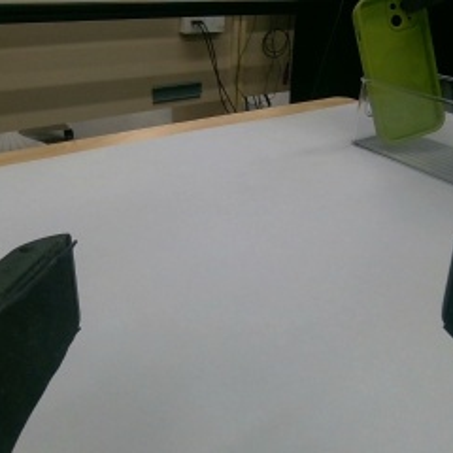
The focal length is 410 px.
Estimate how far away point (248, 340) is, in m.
0.217
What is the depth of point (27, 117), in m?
1.369
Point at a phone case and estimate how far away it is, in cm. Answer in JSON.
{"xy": [393, 36], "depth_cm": 44.0}
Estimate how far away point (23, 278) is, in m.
0.072
